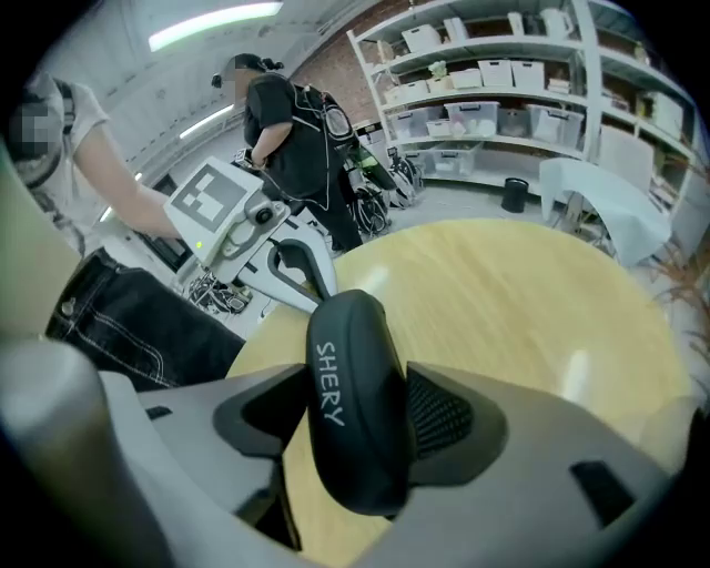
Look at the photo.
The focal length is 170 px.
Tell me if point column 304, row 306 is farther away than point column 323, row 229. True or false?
false
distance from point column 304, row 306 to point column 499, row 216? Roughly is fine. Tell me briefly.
Straight line: 1.68 metres.
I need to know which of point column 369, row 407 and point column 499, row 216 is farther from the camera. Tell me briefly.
Point column 499, row 216 sits farther back.
